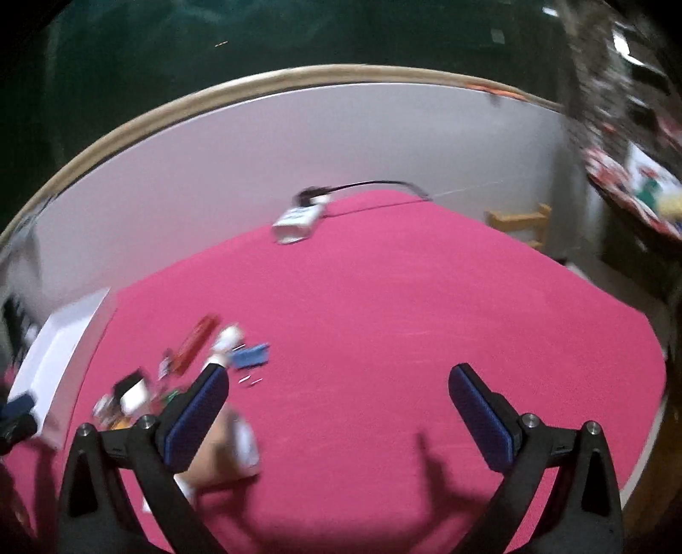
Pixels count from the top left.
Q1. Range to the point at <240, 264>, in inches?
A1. I'd estimate 14.8 in.

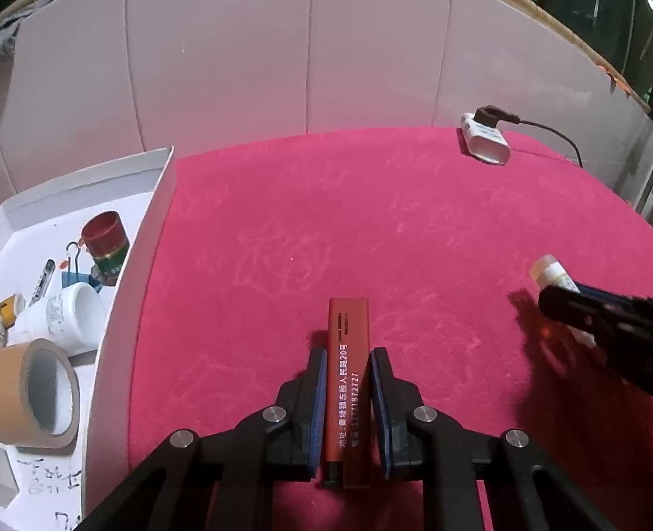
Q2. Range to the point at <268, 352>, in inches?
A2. I'd estimate 5.5 in.

